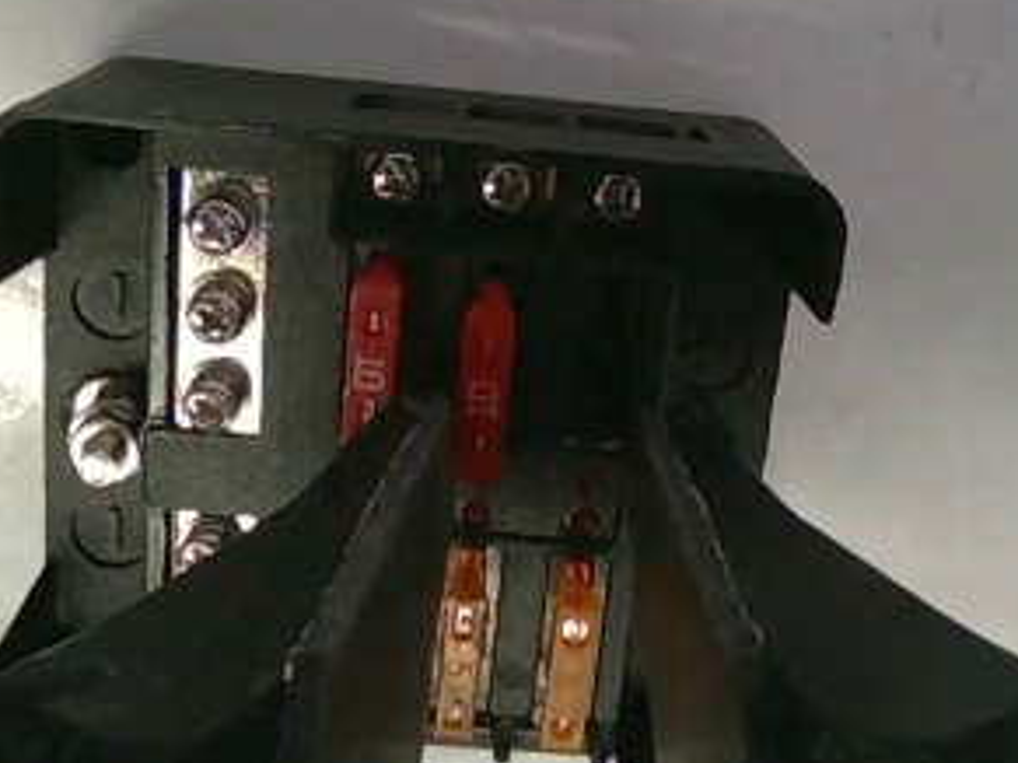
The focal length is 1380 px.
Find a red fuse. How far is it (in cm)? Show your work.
Pixel: (491, 327)
Opposite edges: (477, 482), (493, 280)
Size in pixels = √((493 − 477)² + (482 − 280)²) = 203 px
Real size ≈ 2.3 cm
Depth = focal length × real size ÷ size in pixels = 1380 × 2.3 ÷ 203 = 15.6 cm
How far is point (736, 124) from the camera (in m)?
0.164
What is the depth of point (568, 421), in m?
0.154
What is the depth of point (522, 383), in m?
0.152
